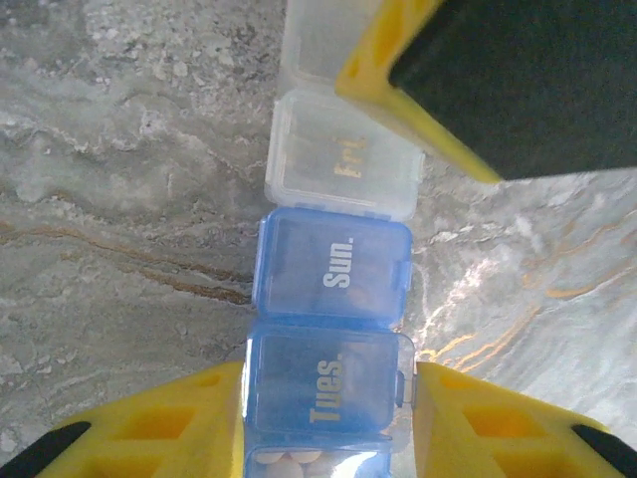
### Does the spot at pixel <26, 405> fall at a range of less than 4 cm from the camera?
no

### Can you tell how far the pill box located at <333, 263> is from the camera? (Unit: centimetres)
about 10 cm

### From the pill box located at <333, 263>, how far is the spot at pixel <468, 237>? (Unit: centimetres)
about 6 cm

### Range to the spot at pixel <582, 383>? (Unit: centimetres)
about 15 cm

